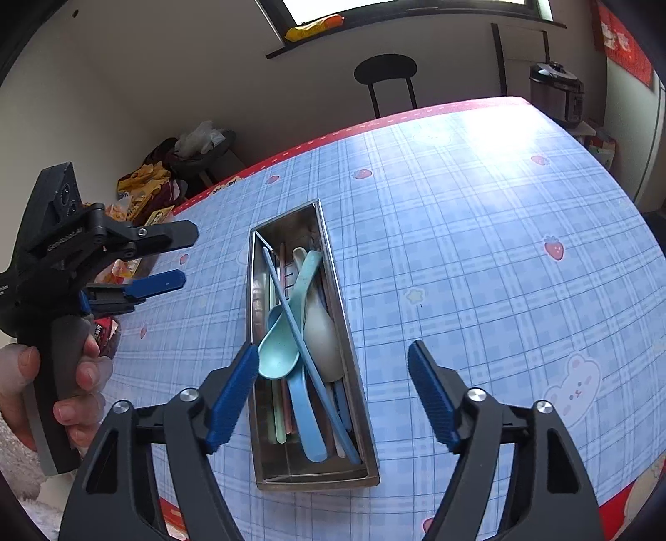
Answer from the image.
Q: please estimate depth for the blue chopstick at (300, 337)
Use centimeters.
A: 21.4 centimeters
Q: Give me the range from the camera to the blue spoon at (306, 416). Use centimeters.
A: 17.7 centimeters
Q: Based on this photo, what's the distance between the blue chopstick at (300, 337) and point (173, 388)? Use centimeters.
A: 22.1 centimeters
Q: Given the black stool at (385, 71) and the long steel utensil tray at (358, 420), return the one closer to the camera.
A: The long steel utensil tray
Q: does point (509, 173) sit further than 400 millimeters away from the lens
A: No
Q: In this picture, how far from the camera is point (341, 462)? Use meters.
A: 0.169 meters
